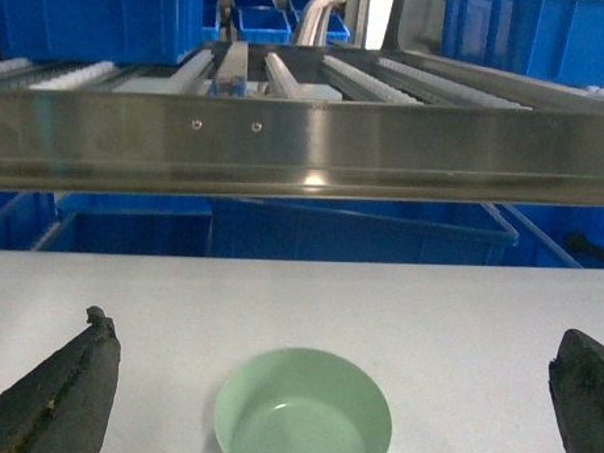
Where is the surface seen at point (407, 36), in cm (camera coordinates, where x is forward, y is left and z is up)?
(202.5, -40.5, 73.1)

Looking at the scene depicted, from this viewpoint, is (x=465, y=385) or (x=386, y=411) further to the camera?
(x=465, y=385)

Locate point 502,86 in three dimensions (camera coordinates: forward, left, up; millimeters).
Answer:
(906, -342, 240)

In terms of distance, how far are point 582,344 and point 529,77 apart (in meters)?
1.03

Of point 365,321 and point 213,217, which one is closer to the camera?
point 365,321

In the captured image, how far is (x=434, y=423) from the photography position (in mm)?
413

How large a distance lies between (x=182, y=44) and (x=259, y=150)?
56.7 centimetres

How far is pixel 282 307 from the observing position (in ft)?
1.71

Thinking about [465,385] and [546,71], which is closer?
[465,385]

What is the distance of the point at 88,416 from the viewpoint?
0.280 feet

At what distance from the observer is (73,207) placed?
1.24 m

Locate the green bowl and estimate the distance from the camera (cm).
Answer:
(303, 429), 39.8 cm

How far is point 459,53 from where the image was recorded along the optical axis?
1.22 metres

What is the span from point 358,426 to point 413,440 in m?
0.04

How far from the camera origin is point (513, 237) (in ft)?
2.70

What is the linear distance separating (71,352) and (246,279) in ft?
1.54

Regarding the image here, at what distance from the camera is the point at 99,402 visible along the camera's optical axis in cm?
8.9

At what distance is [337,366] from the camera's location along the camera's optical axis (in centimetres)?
40.7
